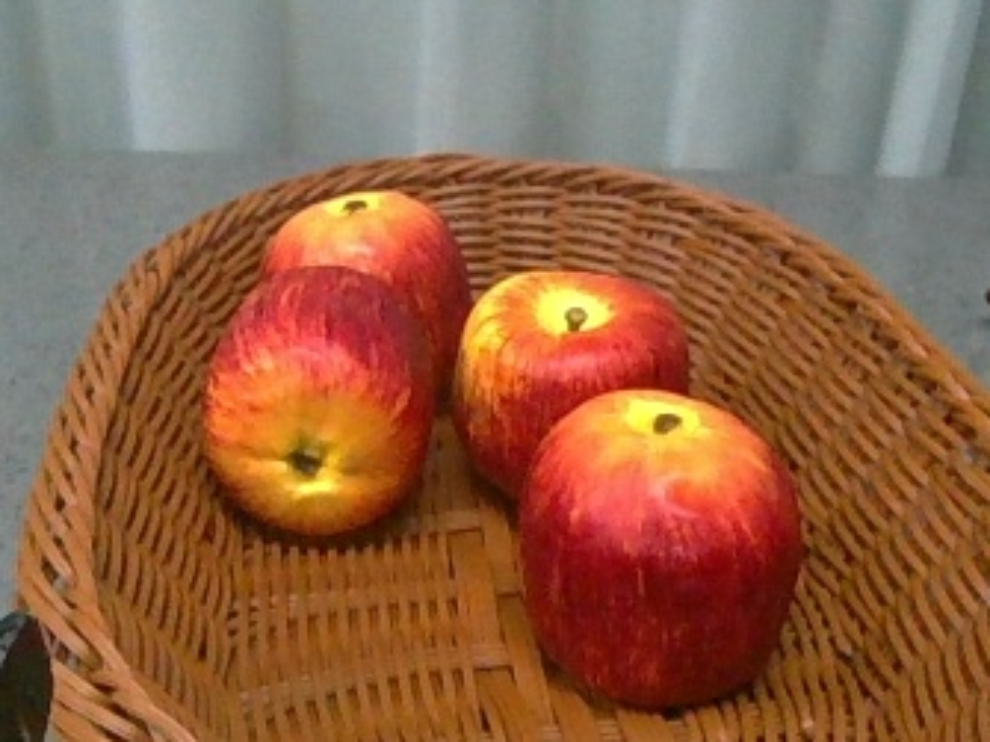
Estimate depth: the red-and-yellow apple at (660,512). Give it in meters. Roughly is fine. Approximately 0.26 m.
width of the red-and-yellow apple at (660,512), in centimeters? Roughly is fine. roughly 6 cm
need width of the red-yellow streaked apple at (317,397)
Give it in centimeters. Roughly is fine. Close to 6 cm.
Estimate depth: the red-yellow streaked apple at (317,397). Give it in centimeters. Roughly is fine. It's roughly 31 cm from the lens.
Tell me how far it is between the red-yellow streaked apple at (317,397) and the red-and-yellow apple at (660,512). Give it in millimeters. It's about 97 mm.
